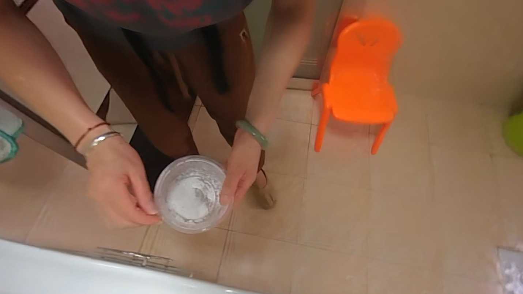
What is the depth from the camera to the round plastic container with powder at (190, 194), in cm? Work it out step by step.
Opposite edges: (190, 155), (190, 233)
Actual size parallel to the image plane ~ 12.6 cm
Size in the image = 233 - 155 = 78 px
Focal length ~ 260 px
Depth = focal length * actual size / size in the image = 260 * 12.6 / 78 = 42.0 cm
